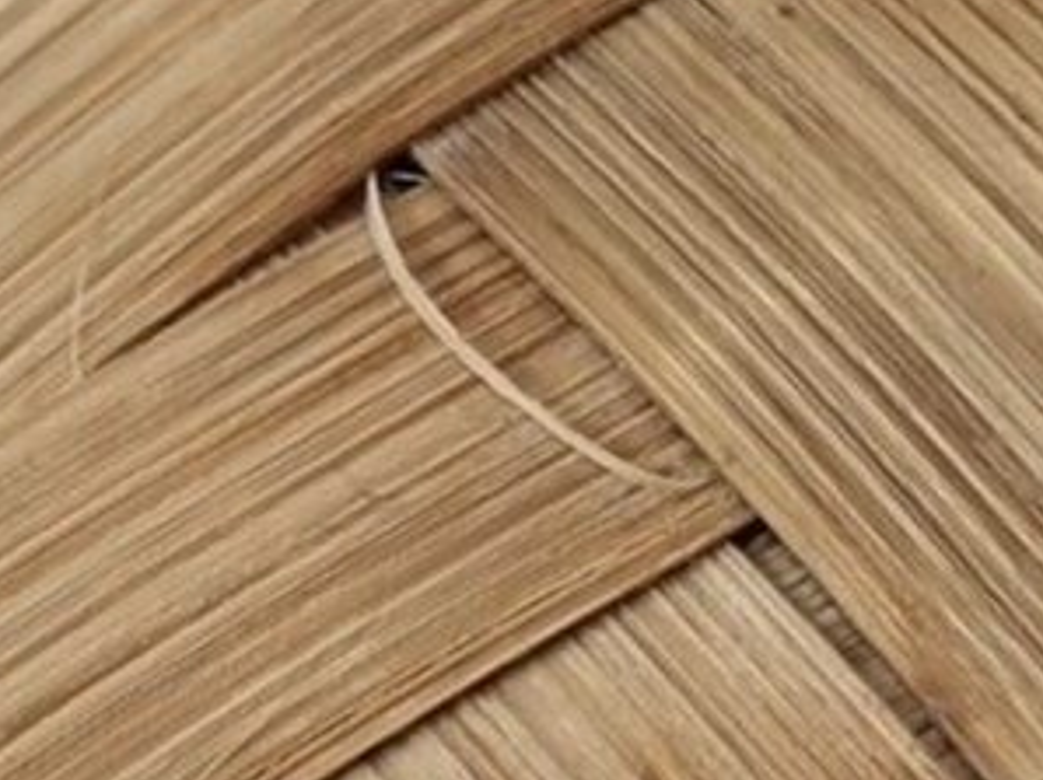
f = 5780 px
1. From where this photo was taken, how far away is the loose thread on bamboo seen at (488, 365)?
7.7in
